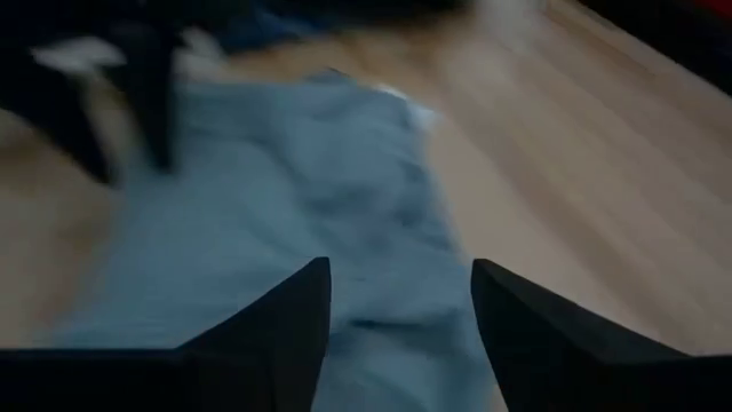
1. Camera-to-surface at (244, 339) range in metres?
It's roughly 0.060 m from the lens.
2. How much distance separates the camera from the surface at (235, 131) in metres?
0.287 m or so.
3. How far is the surface at (436, 139) from where the picture was taken in metres?
Around 0.300 m.
4. Let me know how far beyond the surface at (149, 148) the surface at (488, 95) sits along the viewing direction. Give it in metres.
It's 0.121 m farther away.
5. What's the distance to the surface at (487, 166) from the camera position in metres?
Roughly 0.285 m.
6. Need depth of the surface at (637, 251) from the camera. Give it in metres.
Depth: 0.243 m.
